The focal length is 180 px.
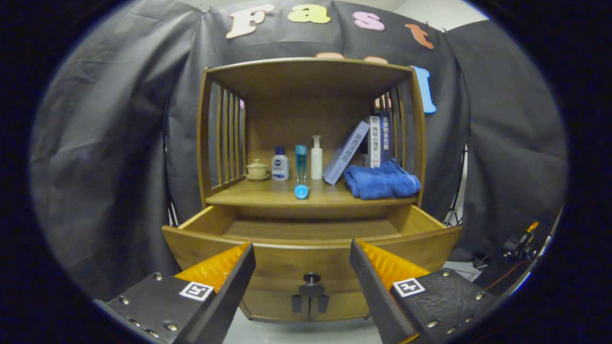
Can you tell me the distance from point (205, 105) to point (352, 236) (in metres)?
0.53

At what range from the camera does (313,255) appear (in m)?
0.22

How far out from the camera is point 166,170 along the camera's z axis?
0.63 m

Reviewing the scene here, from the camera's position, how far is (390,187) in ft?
1.26

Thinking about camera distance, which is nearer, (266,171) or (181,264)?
(181,264)

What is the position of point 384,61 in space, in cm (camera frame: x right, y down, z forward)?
(35.8, -58.0, 64.0)

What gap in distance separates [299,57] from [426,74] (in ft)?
2.14

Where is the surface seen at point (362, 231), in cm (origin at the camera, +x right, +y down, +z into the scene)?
(15.3, 18.4, 45.5)

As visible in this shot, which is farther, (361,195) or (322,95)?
(322,95)

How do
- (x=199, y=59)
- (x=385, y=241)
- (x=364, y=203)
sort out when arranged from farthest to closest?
(x=199, y=59) > (x=364, y=203) > (x=385, y=241)

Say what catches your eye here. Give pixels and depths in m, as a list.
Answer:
- countertop (254,194): 0.456 m
- white pump bottle (316,158): 0.665 m
- small lidded cup (257,170): 0.622 m
- top board (307,69): 0.406 m
- folded blue towel (381,180): 0.392 m

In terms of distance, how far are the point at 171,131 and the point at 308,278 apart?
0.79 meters

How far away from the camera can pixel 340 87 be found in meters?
0.56

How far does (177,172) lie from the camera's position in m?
0.65

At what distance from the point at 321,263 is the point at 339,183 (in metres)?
0.39

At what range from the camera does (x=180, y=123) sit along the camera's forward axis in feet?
2.06

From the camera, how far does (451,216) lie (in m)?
0.94

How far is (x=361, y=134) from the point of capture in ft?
1.78
